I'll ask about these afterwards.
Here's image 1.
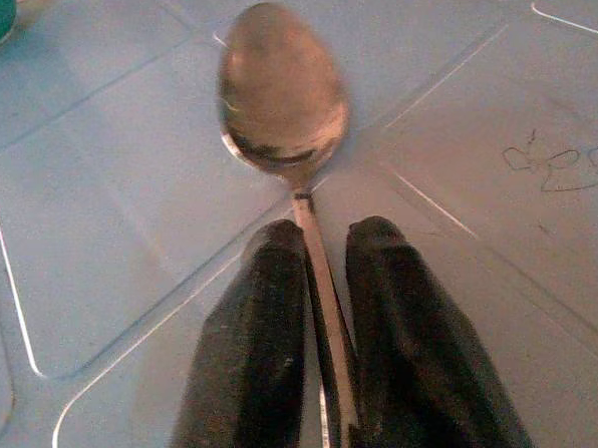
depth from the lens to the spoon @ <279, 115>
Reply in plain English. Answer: That's 123mm.
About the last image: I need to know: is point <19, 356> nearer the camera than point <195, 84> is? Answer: Yep.
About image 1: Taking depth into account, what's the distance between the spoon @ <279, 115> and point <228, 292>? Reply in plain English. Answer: Roughly 64mm in a straight line.
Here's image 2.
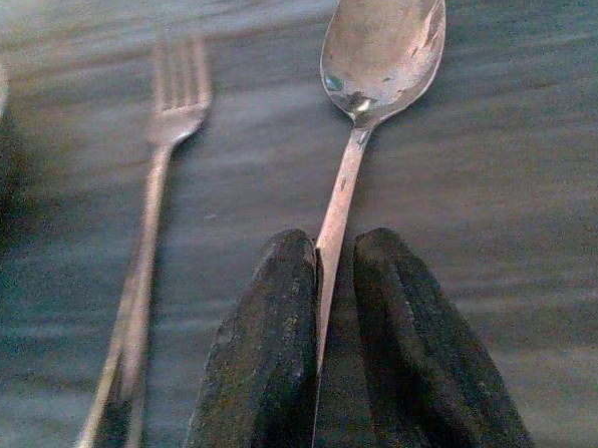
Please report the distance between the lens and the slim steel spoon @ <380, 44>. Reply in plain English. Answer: Depth: 134mm.
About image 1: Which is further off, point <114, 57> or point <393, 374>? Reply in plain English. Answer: Point <114, 57> is further away.
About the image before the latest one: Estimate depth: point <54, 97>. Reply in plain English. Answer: Roughly 185mm.
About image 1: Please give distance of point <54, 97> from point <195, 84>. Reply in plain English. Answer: I'd say 70mm.
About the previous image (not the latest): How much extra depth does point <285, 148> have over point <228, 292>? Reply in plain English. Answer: That's about 45mm.
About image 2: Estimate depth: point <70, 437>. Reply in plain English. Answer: It's 100mm away.
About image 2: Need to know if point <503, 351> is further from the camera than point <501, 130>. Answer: Nope.
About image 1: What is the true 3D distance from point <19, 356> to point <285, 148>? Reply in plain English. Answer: Looks like 92mm.
